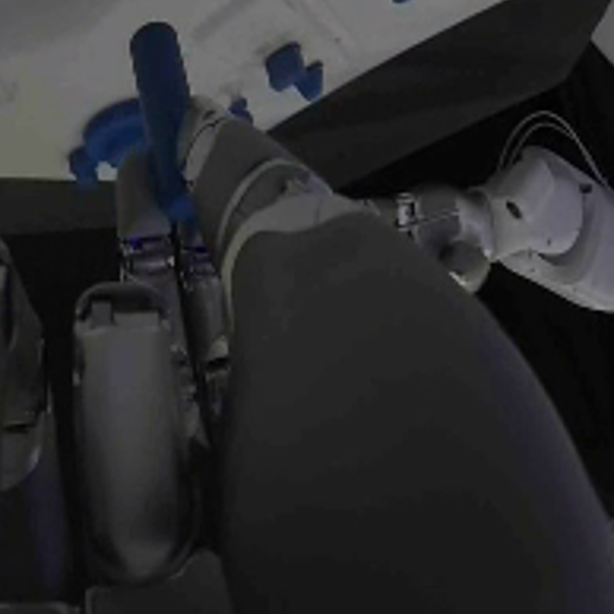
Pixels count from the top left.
- What is the direct line distance between point column 571, row 368 and point column 593, row 337? I need it in millimetres.
- 113 mm
- Estimate depth: point column 68, row 102. I need it in millimetres.
- 207 mm
- Could you estimate how far point column 7, row 137 is from the camera? I need it in millimetres.
- 207 mm
- For this image, determine the depth of point column 210, row 11. I need it in millimetres.
- 191 mm
- How far apart are point column 68, row 140 and point column 68, row 102 in real space, point to point? I need it in millimetres.
- 43 mm
- What's farther from the viewpoint: point column 68, row 140 or point column 593, row 337?
- point column 593, row 337
- Identify whichever of point column 36, row 49 and point column 571, row 368 lies farther from the camera.
- point column 571, row 368
